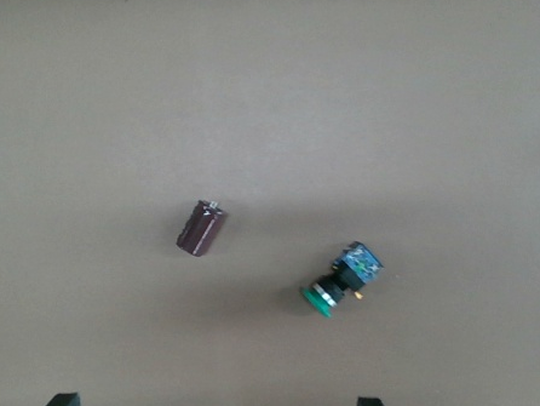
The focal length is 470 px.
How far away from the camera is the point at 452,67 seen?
479mm

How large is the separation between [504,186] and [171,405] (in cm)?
42.1

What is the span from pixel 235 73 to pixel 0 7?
24.4 centimetres

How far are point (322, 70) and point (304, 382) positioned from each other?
32.5cm

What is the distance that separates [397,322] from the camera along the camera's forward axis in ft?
1.619

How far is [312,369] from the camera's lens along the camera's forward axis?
49.5 cm

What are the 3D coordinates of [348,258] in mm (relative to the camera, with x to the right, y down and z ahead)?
(77, 56, 465)

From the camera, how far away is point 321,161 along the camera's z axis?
1.582 feet

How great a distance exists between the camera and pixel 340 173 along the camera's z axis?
48.3cm

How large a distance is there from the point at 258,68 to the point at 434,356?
35.3 centimetres

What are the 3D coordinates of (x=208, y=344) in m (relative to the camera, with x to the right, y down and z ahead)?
(-0.066, 0.152, 0.492)

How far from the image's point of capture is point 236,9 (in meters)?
0.473

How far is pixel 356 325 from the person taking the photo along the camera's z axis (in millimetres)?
493

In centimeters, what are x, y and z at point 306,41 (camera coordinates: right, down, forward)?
(3.6, -15.8, 47.6)

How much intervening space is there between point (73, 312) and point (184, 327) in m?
0.121

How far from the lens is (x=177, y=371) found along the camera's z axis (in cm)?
49.3

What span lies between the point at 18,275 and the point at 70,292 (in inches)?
2.31

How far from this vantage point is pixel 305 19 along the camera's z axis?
1.557 ft
